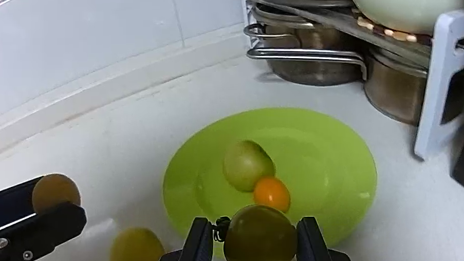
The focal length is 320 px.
Determine the physical width of the green tomato at pixel [247, 161]. In centimeters, please.
4.6

I'd like to know the distance between the green tomato at pixel [247, 161] and the green plate at pixel [325, 164]. In centimeters, please.
9.2

Can you tell how far the green plate at pixel [325, 164] is from the camera? In centimeters, please.
33.7

What's the 3D distance the dark green fruit at pixel [262, 240] to the orange fruit at pixel [270, 191]? In centimeters, please.
17.2

how far away is the orange fruit at pixel [270, 191] from the camera in this shot
In centimeters, please.
28.1

